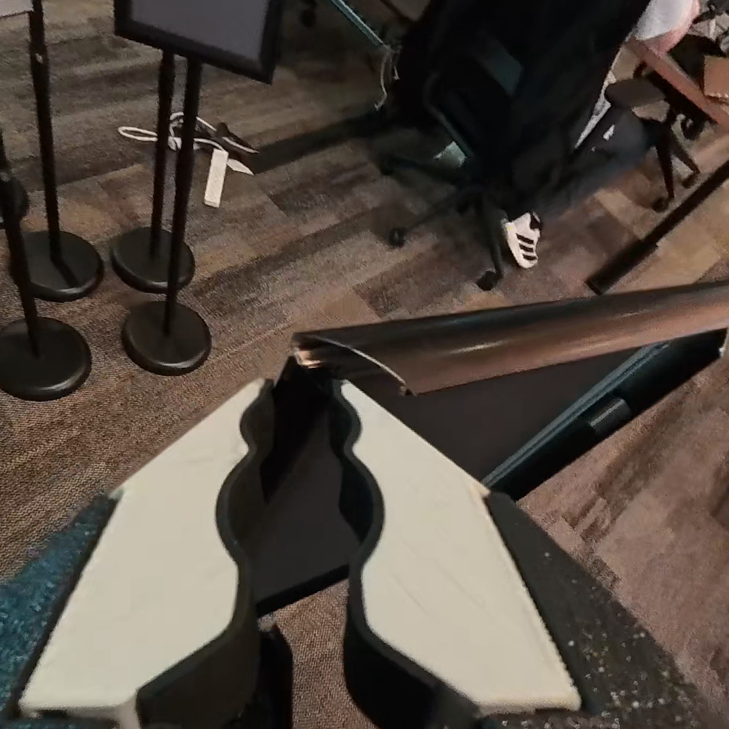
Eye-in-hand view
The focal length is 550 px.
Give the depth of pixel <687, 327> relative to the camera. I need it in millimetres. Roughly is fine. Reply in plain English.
The depth is 232 millimeters.

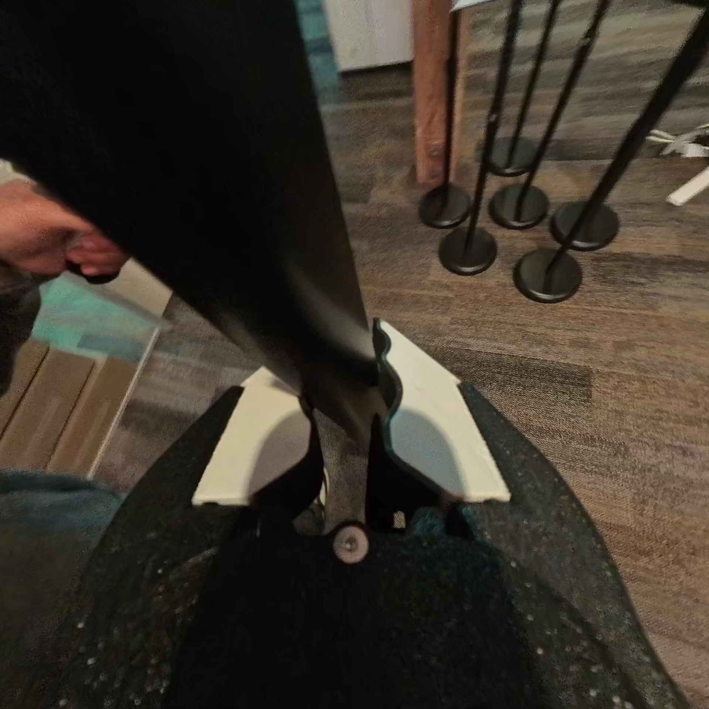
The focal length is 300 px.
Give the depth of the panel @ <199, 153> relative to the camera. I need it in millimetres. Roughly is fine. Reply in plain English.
The depth is 38 millimeters.

